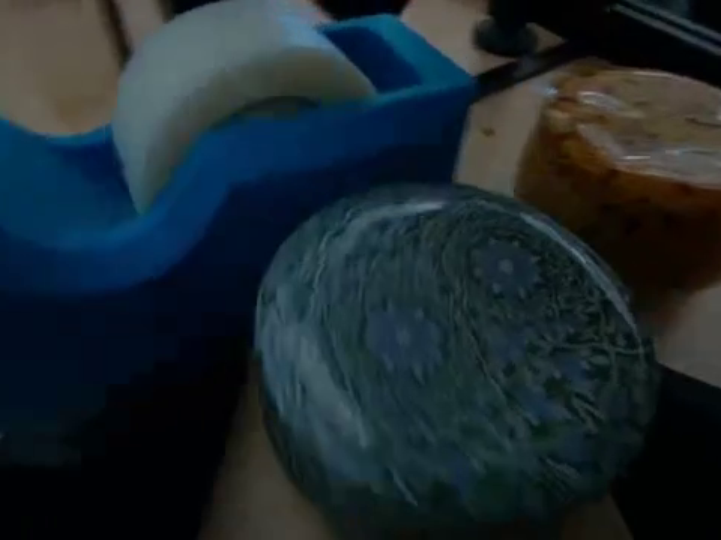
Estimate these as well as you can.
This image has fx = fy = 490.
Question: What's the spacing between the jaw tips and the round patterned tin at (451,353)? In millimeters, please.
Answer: 45

